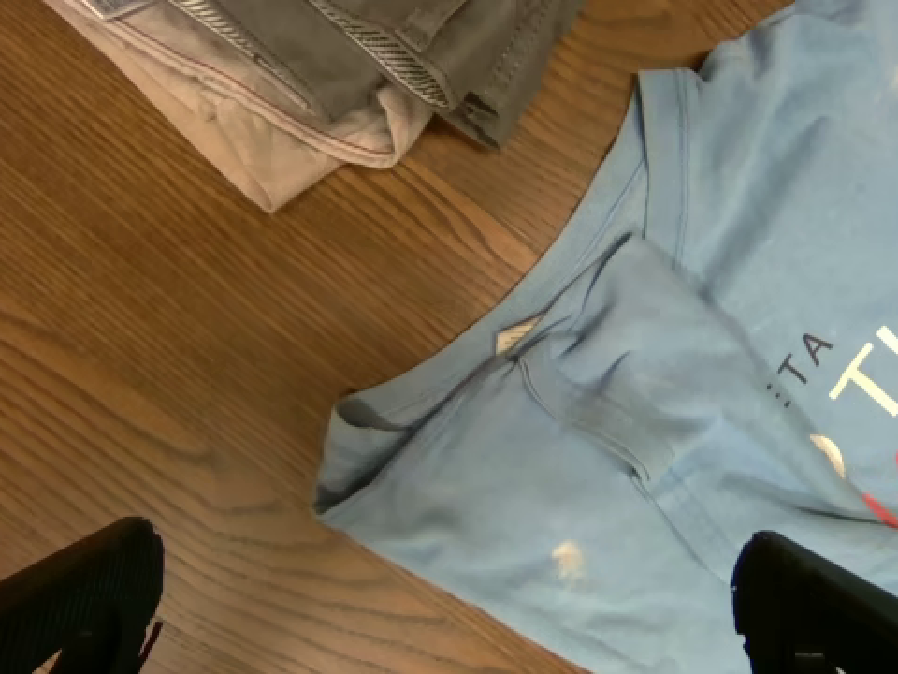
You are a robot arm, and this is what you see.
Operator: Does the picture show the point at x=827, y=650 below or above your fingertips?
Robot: In the picture, the point at x=827, y=650 is below the fingertips.
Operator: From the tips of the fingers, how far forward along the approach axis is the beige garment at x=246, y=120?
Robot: 19.0 centimeters from the fingertips.
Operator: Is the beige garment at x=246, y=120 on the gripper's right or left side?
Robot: I'd say left.
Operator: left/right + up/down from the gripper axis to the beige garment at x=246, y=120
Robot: It's 8.4 centimeters to the left and 4.3 centimeters up in the gripper's frame.
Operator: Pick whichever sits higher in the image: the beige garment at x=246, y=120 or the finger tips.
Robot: The beige garment at x=246, y=120 is higher in the image.
